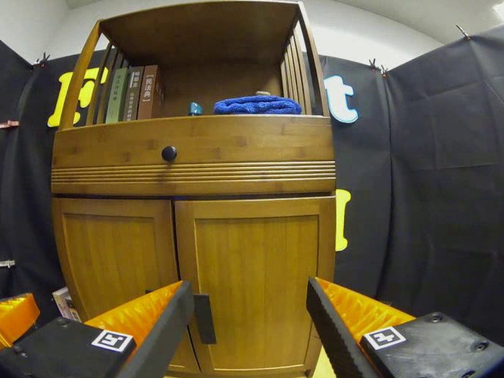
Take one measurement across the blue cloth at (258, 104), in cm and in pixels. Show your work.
Actual size: about 18.0 cm
Edge pixels: (215, 104), (298, 104)
Size in the image = 298 - 215 = 83 px
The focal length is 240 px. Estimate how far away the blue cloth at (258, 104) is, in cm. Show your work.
Depth = focal length * actual size / size in the image = 240 * 18.0 / 83 = 52.0 cm
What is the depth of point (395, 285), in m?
0.932
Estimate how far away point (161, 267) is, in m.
0.366
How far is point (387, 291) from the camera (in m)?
0.961
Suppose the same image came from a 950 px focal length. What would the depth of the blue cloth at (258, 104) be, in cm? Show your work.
Depth = focal length * actual size / size in the image = 950 * 18.0 / 83 = 206.0 cm
